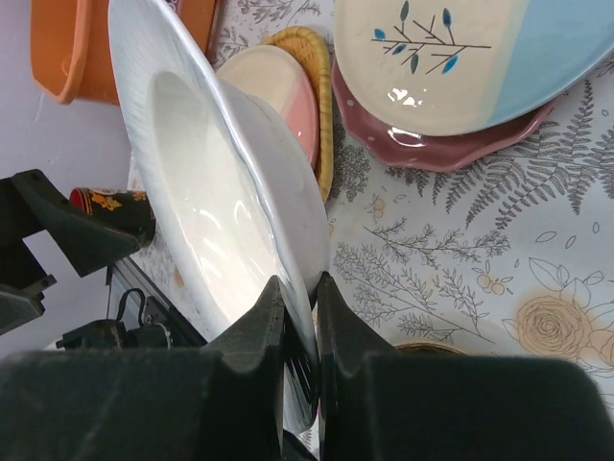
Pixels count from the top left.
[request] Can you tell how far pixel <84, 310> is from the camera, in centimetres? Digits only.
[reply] 82.2
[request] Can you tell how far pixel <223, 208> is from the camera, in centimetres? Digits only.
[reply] 20.6
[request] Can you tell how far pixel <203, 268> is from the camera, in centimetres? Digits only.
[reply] 21.9
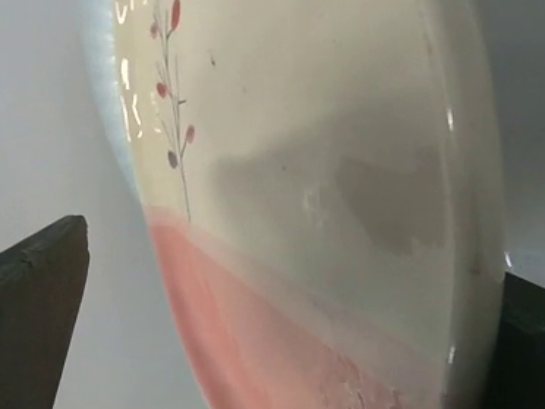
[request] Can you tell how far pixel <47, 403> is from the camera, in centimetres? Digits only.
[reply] 12.1
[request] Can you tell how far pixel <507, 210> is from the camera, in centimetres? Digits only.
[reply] 18.5
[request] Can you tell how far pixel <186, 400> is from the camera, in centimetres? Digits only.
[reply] 29.3
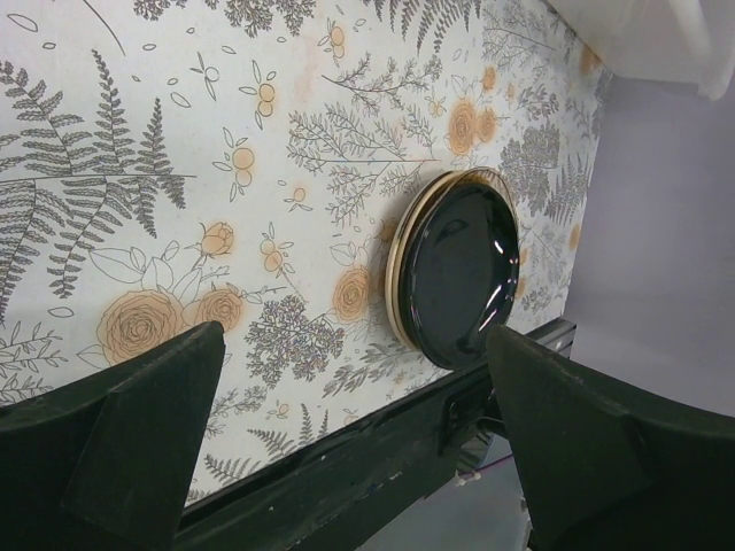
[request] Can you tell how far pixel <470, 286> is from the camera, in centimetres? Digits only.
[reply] 38.9
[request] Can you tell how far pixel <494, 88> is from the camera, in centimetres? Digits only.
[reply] 39.6
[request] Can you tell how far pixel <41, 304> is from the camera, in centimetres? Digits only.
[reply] 18.1
